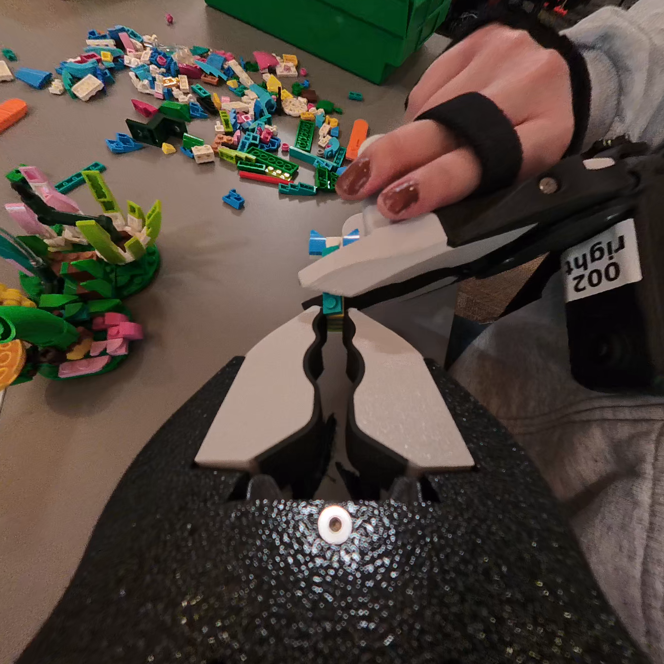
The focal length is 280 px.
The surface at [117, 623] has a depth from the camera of 0.039 m.
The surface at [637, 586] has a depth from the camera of 0.112 m.
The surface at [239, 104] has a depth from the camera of 0.282 m.
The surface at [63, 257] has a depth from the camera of 0.175 m.
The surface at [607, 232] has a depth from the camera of 0.137 m.
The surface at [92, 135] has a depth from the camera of 0.243 m.
